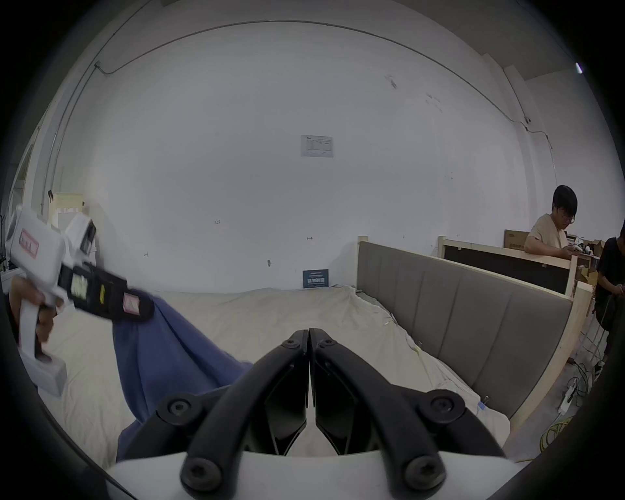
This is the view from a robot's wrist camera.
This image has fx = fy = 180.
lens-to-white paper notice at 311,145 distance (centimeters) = 112.6
